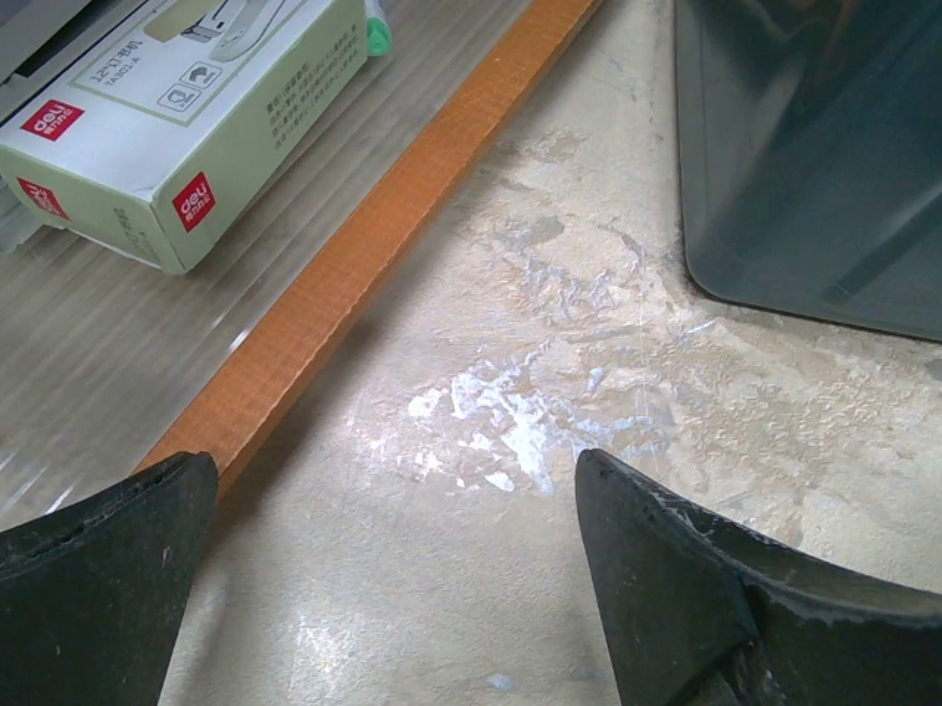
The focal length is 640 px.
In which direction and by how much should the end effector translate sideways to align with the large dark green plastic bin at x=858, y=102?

10.0cm right

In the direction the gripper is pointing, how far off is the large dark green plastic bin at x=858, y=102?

4.9cm

